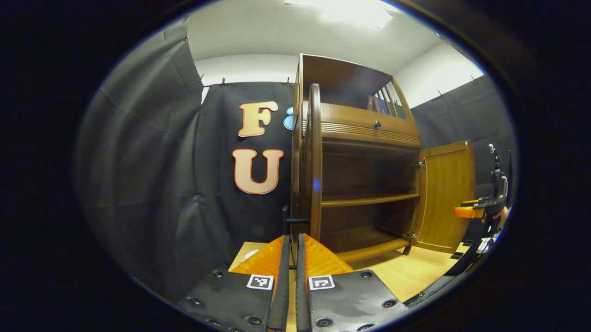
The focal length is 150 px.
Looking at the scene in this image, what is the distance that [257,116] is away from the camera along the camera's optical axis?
964 mm

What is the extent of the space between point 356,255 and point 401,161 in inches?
22.63

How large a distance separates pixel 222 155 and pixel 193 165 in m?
0.23

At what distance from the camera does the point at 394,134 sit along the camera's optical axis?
0.49 meters

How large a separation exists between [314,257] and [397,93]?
96.0 cm

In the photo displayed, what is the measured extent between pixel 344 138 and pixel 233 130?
79.2 cm

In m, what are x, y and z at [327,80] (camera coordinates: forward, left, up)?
(0.786, -0.210, 0.647)

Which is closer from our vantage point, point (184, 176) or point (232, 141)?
point (184, 176)

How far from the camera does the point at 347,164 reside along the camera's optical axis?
0.84 meters

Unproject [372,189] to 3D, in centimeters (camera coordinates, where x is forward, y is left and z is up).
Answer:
(84.5, -50.0, -15.3)

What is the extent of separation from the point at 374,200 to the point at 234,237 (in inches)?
38.46

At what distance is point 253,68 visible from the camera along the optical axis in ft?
3.86

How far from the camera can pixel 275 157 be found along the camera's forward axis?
94.9 cm

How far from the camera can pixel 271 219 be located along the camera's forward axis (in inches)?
37.41

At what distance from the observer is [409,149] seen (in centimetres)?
50.2

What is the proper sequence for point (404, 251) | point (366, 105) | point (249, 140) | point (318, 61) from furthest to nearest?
point (249, 140) > point (366, 105) > point (318, 61) > point (404, 251)

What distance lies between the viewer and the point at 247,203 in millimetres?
938

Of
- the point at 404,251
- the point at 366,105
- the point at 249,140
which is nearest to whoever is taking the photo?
the point at 404,251

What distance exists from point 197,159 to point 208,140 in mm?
176

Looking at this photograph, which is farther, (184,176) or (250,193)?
(250,193)

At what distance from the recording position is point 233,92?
991mm

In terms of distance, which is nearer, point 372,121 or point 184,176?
point 372,121

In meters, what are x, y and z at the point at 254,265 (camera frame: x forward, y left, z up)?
(0.076, 0.027, -0.073)
